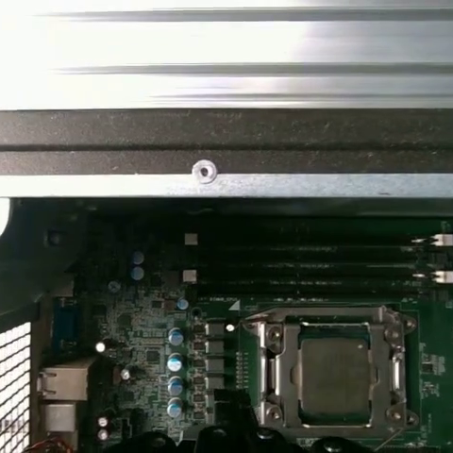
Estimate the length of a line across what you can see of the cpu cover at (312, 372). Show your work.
Real size ≈ 9.5 cm
Opposite edges: (240, 372), (405, 372)
Size in the image = 405 - 240 = 165 px
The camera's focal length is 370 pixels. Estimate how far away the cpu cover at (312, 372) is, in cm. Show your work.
Depth = focal length × real size / size in the image = 370 × 9.5 / 165 = 21.3 cm
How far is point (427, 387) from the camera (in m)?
0.217
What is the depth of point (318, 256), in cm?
22.1
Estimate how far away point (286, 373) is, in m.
0.212
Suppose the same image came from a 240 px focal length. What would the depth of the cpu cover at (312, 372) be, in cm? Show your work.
Depth = focal length × real size / size in the image = 240 × 9.5 / 165 = 13.8 cm
